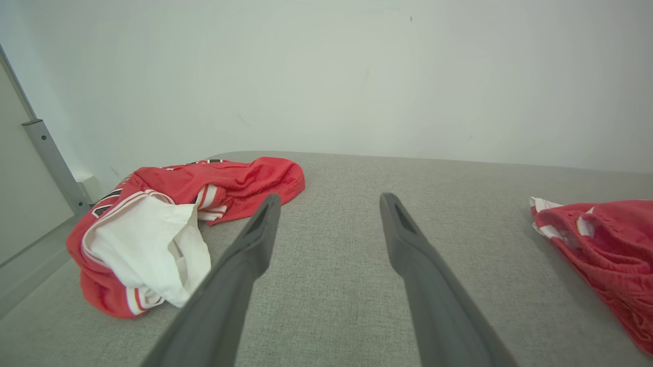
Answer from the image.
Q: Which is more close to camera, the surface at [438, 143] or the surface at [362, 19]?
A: the surface at [362, 19]
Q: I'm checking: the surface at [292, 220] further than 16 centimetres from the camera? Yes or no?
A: yes
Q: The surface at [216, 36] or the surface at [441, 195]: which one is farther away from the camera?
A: the surface at [216, 36]
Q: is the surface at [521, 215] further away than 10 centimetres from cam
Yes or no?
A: yes
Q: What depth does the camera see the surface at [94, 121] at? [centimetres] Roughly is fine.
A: about 69 centimetres
